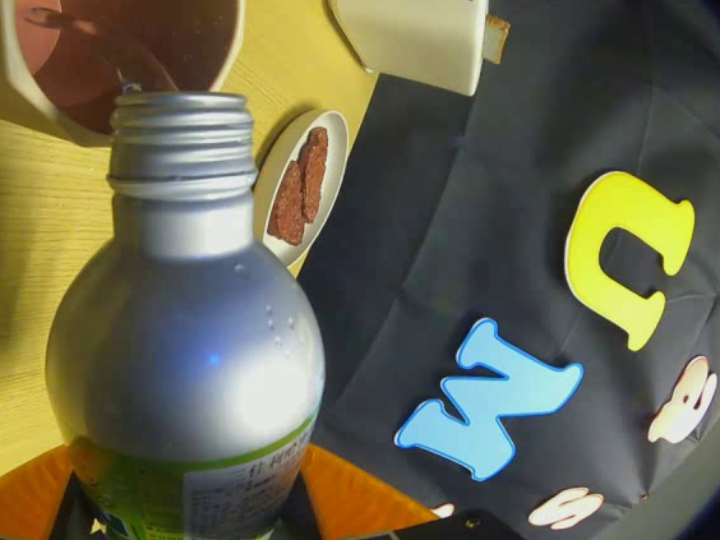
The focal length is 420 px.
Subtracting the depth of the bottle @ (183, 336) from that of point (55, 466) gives 1.0 inches.
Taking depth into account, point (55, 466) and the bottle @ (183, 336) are 3.4 inches apart.
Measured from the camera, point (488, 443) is 30.5 inches away.
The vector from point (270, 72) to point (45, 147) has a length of 9.6 inches.
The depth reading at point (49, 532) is 2.3 inches.
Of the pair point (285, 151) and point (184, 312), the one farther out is point (285, 151).
